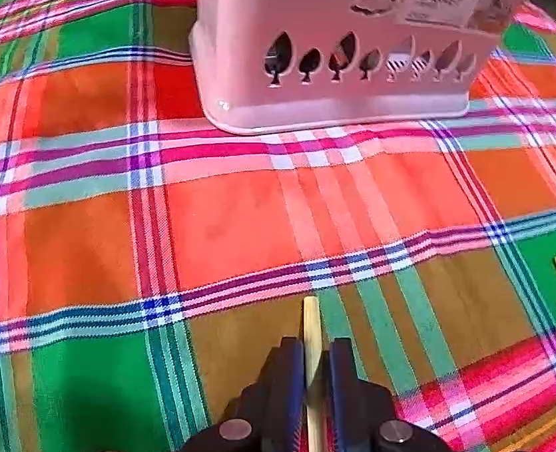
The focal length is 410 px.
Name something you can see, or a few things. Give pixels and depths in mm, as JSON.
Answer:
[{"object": "pink utensil basket", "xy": [357, 12], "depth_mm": 141}, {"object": "pale wooden chopstick", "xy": [317, 446], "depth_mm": 103}]

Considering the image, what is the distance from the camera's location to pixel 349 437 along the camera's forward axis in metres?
0.076

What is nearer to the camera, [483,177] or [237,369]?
[237,369]

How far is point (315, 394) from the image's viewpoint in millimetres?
112

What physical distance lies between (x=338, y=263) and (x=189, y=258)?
0.053 metres

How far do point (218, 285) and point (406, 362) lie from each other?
68 mm

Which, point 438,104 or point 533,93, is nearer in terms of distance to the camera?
point 438,104

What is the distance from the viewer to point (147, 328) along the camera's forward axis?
0.124 metres

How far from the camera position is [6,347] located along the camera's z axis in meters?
0.113

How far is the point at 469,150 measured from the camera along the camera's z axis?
18.8 cm

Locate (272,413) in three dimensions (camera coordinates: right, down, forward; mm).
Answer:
(-2, 42, 87)

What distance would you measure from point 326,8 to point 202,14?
83 millimetres

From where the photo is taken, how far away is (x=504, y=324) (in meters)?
0.138

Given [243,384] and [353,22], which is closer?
[243,384]

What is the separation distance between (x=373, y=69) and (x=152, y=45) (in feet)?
0.383

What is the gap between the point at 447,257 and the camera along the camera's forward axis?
0.494 ft

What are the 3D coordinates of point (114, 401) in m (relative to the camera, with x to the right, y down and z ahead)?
(-0.051, 0.053, 0.111)

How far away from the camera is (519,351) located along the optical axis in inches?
5.18
